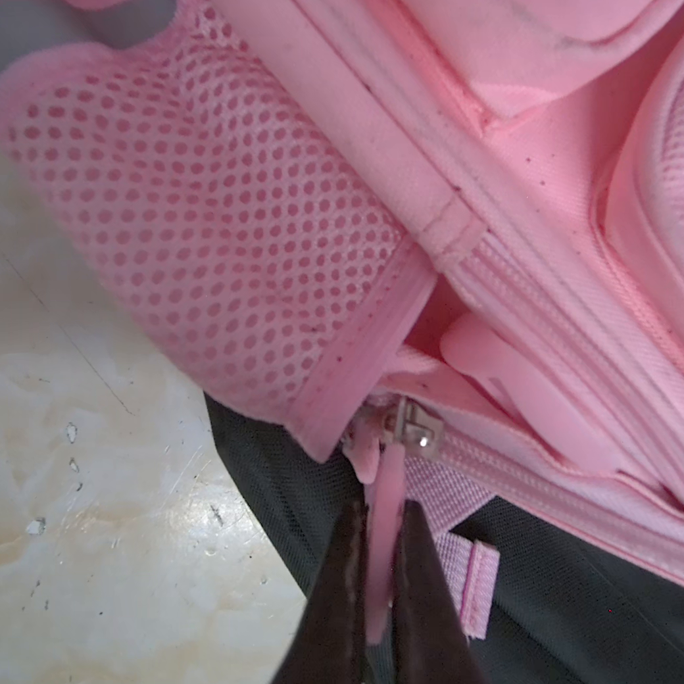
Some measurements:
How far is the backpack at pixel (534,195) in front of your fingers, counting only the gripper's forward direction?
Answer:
2.6 cm
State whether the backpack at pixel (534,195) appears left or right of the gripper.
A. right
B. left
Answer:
A
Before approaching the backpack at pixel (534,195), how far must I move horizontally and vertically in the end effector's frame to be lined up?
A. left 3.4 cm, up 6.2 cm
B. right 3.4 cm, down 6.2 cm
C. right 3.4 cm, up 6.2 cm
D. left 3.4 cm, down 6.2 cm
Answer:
C
